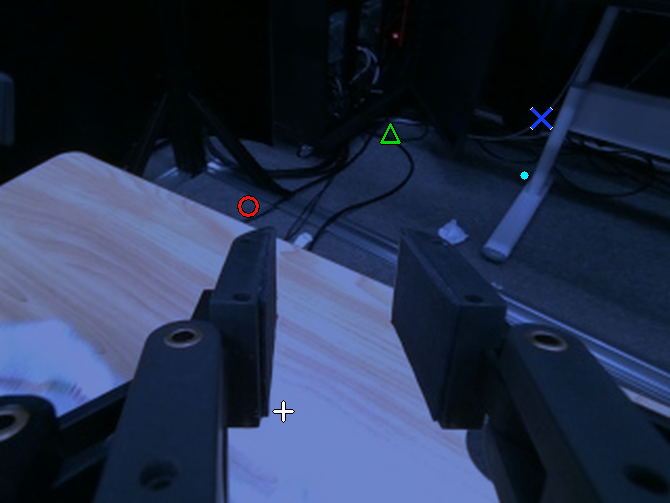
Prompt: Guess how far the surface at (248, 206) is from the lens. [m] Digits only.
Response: 1.47

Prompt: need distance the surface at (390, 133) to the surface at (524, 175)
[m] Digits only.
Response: 0.53

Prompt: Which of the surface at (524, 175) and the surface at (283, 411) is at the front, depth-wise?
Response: surface at (283, 411)

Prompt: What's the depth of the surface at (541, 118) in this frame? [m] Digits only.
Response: 1.67

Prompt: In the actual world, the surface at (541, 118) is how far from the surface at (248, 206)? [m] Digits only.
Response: 1.08

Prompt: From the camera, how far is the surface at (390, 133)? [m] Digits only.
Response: 1.85

